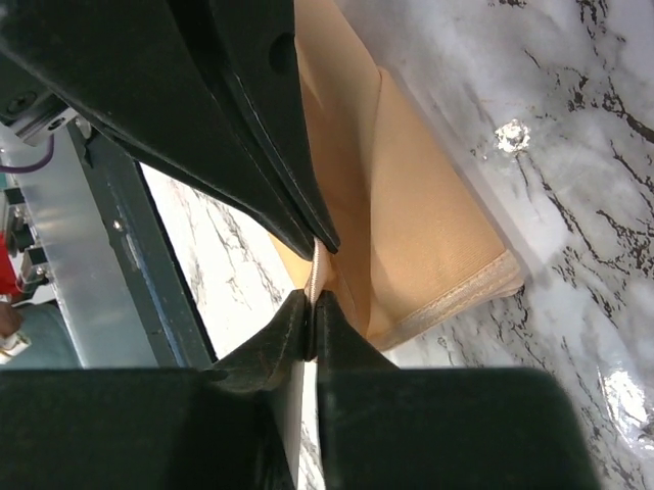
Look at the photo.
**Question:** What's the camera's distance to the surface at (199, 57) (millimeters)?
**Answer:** About 75 millimeters.

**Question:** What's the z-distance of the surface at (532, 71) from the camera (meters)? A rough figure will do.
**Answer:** That's 0.12 meters.

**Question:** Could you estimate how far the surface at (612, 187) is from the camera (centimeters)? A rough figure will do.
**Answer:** Its depth is about 11 centimeters.

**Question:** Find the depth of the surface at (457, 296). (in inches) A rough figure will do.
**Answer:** It's 5 inches away.

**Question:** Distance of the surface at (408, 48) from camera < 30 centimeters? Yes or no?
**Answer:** yes

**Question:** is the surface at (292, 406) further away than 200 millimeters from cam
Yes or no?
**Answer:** no

